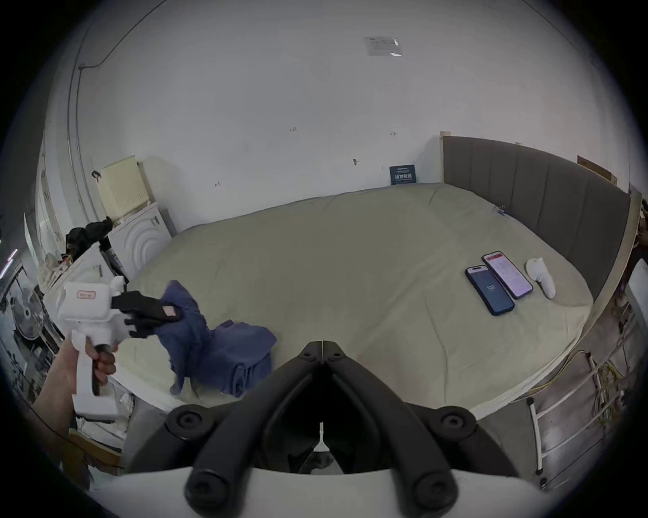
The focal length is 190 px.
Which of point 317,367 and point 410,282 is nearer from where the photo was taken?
point 317,367

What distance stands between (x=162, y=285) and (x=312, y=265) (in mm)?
677

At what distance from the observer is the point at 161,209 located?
129.8cm

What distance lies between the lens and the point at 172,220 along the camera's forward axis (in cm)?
135.6

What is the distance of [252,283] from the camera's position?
52.8 cm

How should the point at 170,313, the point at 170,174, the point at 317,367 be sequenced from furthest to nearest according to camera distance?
the point at 170,174 → the point at 170,313 → the point at 317,367

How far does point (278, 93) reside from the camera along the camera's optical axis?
86.1cm

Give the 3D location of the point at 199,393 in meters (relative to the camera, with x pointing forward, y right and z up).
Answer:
(0.256, -0.238, -0.256)

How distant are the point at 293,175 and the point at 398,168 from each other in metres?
0.69

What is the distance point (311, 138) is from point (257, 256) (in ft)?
2.77

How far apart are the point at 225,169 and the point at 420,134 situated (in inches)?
52.35

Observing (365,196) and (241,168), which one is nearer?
(365,196)

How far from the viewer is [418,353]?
27.6 cm

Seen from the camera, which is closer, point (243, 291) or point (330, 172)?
point (243, 291)

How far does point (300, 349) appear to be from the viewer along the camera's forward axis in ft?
1.09

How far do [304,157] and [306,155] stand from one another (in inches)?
0.72

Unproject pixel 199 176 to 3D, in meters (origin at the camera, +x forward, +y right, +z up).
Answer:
(1.157, -0.933, 0.619)

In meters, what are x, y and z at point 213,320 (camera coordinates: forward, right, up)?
(0.424, -0.283, -0.158)

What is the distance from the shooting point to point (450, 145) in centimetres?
82.9

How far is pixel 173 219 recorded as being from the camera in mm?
1351

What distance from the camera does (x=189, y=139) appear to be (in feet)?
3.23

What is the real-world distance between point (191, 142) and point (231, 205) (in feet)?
1.96

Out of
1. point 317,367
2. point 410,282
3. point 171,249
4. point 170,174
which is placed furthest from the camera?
point 170,174
